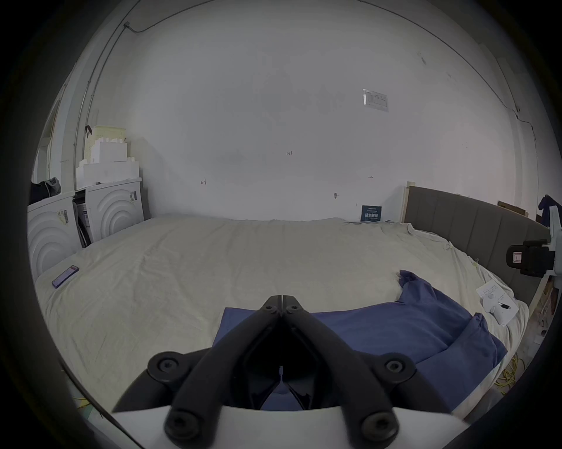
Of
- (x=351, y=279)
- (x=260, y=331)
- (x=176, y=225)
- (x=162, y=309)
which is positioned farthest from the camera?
(x=176, y=225)

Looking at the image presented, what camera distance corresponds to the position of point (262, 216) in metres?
1.199

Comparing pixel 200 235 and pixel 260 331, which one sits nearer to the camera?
pixel 260 331

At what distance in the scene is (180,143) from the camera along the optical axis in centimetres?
105.4

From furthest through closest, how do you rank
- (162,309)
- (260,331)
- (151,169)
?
(151,169), (162,309), (260,331)

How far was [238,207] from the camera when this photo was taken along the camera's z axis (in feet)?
3.898

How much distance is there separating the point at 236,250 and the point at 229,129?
35.67 inches

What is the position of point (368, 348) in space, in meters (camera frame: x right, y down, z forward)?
(0.172, 0.244, 0.238)

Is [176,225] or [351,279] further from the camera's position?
[176,225]

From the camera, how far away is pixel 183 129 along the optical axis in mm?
1020

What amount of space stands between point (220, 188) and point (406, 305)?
1238mm

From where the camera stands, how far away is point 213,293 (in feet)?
1.275

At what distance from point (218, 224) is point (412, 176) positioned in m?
1.527

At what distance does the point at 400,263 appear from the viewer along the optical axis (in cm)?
52.5

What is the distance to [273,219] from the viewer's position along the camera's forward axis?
1202 mm

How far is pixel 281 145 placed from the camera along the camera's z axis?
105.5 cm

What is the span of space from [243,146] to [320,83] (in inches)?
29.48

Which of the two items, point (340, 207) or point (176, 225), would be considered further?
point (340, 207)

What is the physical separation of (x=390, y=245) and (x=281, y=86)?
1.230 m

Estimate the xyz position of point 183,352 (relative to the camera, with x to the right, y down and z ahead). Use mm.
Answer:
(-184, 240, 212)

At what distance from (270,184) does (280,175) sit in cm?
9.1

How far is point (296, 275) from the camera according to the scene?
489 millimetres

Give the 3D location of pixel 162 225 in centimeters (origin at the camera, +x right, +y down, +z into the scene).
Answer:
(-76.7, 0.3, 89.0)
